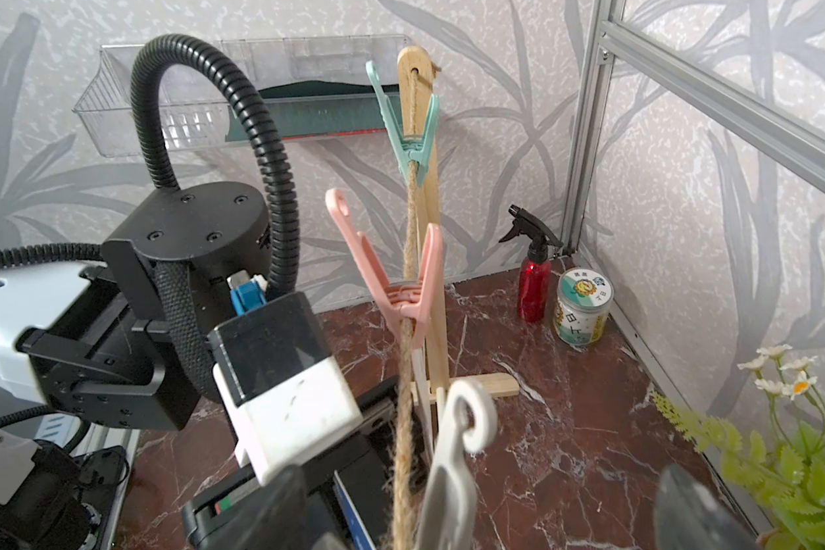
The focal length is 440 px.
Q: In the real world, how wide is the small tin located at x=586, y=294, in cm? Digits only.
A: 7.9
